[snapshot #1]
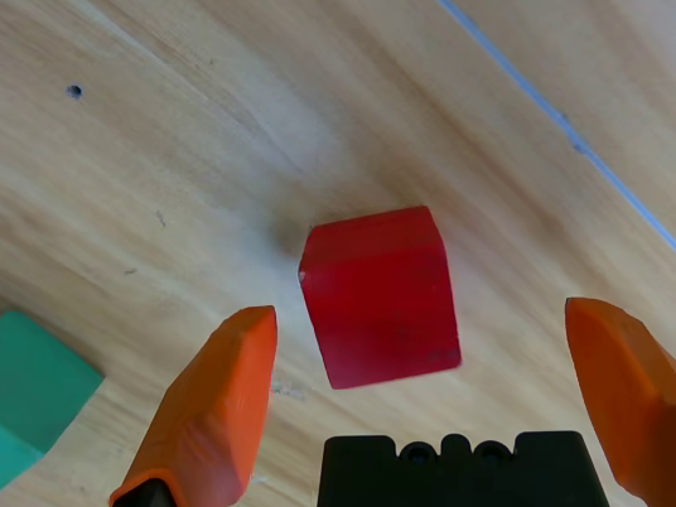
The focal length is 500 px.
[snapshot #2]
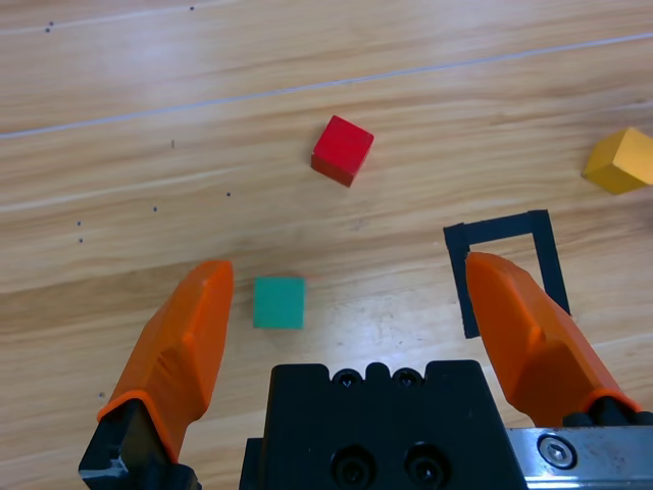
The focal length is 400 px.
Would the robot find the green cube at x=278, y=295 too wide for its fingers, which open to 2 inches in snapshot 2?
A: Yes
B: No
B
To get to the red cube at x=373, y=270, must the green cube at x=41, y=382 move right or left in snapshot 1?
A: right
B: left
A
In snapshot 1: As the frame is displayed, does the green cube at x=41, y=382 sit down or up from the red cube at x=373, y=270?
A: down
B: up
A
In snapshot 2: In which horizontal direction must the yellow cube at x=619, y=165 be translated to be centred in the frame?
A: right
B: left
B
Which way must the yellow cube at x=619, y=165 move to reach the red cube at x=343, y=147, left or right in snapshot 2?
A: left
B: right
A
